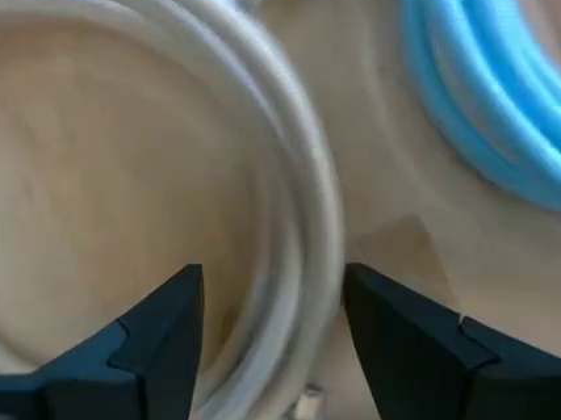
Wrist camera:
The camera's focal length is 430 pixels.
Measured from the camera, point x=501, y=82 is 0.091 m away.
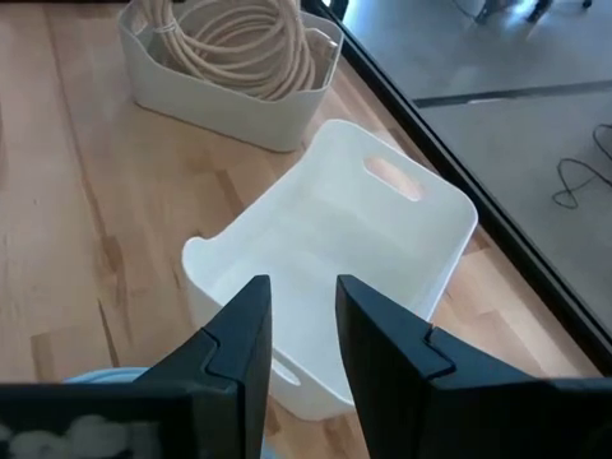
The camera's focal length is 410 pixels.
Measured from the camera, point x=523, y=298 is 0.390 m away.
